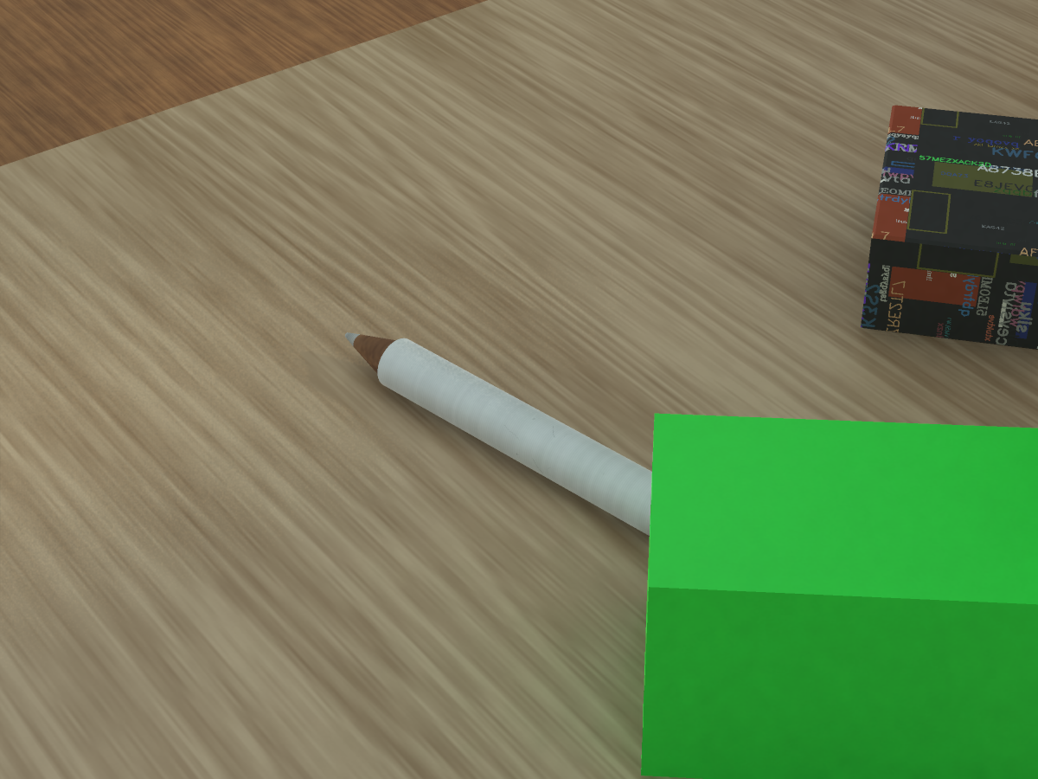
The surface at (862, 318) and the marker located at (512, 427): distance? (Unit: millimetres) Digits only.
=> 107
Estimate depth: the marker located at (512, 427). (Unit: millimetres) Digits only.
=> 448
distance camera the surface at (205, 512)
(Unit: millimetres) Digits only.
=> 442
